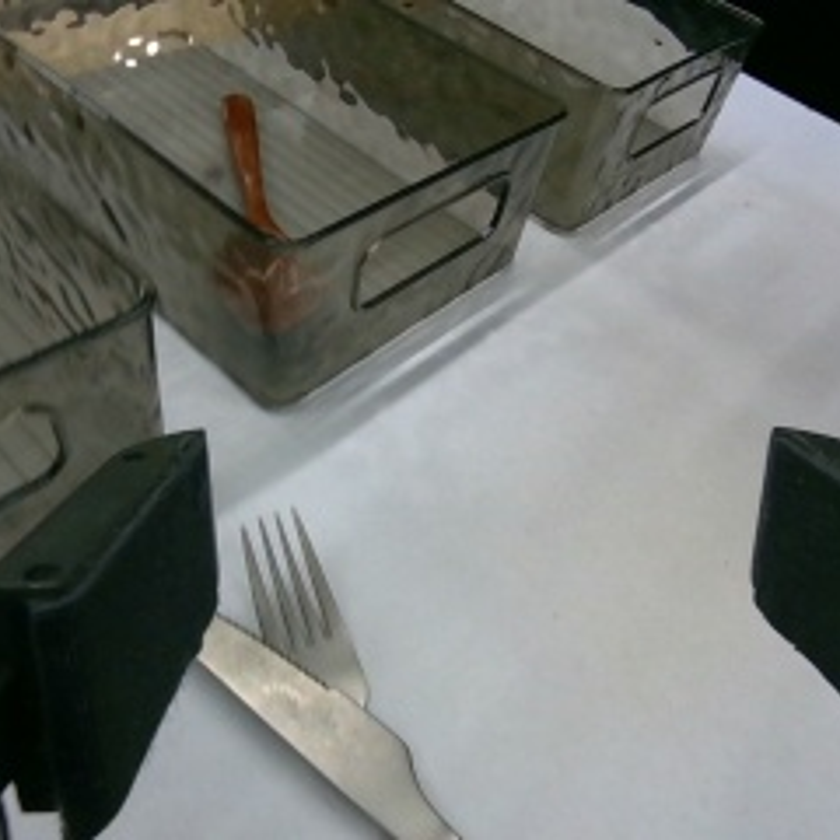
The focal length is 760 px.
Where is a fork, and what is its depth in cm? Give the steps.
Pixel: (299, 621)
Edge pixels: (260, 523), (327, 685)
Size in pixels = √((327 − 260)² + (685 − 523)²) = 175 px
Actual size ≈ 5.6 cm
Distance from the camera = focal length × actual size / size in pixels = 760 × 5.6 / 175 = 24.3 cm
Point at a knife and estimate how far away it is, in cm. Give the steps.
Pixel: (358, 754)
Edge pixels: (309, 757), (356, 705)
Size in pixels = √((356 − 309)² + (757 − 705)²) = 70 px
Actual size ≈ 1.8 cm
Distance from the camera = focal length × actual size / size in pixels = 760 × 1.8 / 70 = 19.5 cm
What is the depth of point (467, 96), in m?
0.33
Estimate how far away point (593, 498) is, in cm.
27.7
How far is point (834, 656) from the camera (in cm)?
8.6
